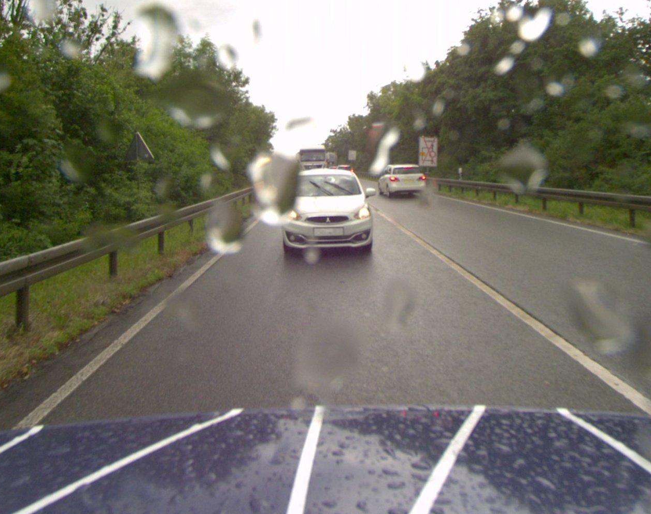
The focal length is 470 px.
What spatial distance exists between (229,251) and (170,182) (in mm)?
7050

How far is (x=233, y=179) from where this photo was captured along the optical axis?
30979mm

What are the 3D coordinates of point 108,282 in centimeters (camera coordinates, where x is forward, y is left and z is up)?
(664, 299, -31)

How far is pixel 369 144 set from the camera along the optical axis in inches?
2672

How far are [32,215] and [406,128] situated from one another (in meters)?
37.0

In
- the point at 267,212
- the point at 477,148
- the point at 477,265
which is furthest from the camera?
the point at 477,148

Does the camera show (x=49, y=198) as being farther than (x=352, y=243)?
Yes

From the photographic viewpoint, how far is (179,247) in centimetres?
981

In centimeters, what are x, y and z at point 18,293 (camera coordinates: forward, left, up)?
(449, 285, -31)

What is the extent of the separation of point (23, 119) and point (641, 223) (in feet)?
47.4

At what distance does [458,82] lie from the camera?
27.3 meters

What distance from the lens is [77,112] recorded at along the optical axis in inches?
428

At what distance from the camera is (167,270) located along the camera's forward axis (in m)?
7.65

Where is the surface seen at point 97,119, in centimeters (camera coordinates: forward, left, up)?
(1152, 581, 348)

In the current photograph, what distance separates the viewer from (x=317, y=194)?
35.7ft

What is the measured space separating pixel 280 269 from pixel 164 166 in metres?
8.15

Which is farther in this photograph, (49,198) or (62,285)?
(49,198)

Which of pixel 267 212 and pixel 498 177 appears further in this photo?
pixel 498 177

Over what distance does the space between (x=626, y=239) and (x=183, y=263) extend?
874cm

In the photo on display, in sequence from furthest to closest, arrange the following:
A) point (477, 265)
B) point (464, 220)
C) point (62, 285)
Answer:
point (464, 220) > point (477, 265) > point (62, 285)

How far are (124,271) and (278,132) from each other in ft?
230

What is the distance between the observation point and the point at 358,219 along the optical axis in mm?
9108

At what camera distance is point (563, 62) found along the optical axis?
21.4 metres
